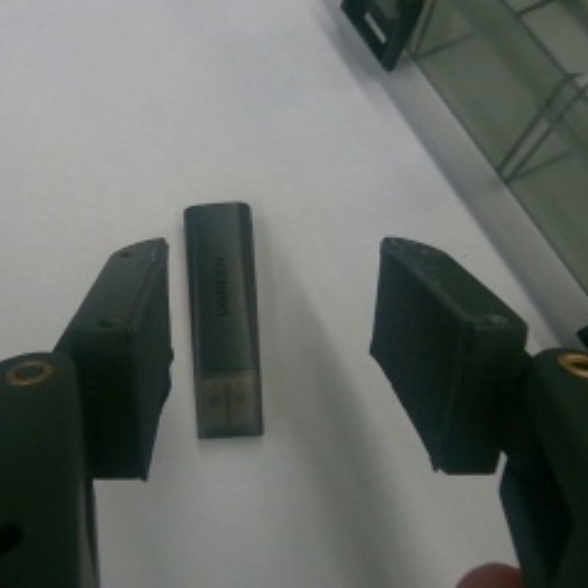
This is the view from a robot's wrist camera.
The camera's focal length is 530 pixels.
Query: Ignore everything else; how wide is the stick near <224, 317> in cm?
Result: 1.6
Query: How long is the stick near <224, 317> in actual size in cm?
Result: 6.0
